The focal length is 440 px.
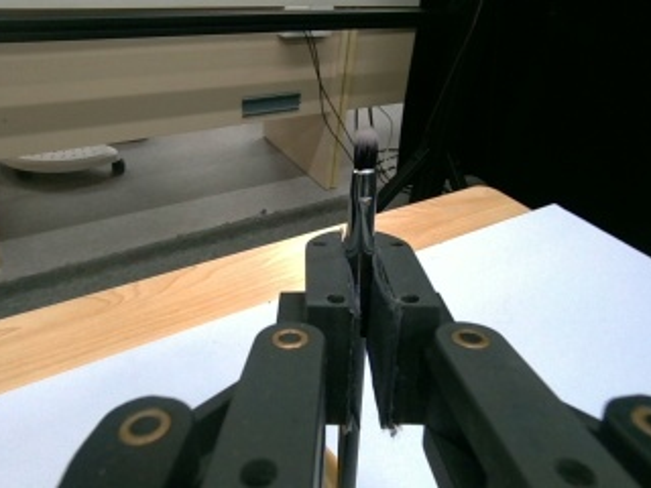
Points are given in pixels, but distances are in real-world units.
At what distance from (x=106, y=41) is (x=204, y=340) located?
1.078 m

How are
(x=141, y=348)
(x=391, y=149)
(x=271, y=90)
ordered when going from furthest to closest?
(x=391, y=149) > (x=271, y=90) > (x=141, y=348)

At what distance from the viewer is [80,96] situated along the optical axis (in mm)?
1144

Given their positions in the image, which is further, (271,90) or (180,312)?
(271,90)

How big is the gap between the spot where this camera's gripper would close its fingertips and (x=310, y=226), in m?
1.459

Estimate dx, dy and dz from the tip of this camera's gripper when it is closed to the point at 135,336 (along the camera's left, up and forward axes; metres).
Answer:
(0.160, -0.068, 0.239)

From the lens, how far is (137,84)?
1.200 metres

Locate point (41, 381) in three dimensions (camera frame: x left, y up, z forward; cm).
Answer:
(19.2, -9.3, 29.0)

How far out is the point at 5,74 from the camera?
3.380 ft

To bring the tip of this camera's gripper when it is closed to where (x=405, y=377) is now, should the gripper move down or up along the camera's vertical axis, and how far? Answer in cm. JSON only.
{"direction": "down", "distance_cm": 1.8}

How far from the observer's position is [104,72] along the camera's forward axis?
1.141 metres

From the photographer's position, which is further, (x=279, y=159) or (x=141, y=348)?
(x=279, y=159)

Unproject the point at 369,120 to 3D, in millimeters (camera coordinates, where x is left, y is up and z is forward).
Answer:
(-178, 507, 1826)

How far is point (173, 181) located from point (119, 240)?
408 millimetres

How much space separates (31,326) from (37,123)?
39.74 inches

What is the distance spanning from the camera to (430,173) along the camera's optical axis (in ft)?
5.020

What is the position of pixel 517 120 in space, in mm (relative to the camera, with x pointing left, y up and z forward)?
(-583, 375, 1360)

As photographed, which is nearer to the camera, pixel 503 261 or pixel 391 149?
pixel 503 261

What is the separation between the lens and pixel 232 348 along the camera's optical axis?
12.96 inches

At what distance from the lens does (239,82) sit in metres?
1.354

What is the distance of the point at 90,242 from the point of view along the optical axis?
1384 millimetres

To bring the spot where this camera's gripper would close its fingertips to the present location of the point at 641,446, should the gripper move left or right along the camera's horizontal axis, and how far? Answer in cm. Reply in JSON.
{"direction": "right", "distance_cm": 3.3}

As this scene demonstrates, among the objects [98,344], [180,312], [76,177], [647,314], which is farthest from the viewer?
[76,177]

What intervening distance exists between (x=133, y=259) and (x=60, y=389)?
3.715 feet

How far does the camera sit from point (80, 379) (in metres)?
0.294

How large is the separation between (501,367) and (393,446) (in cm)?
24.1

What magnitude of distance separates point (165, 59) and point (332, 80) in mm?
571
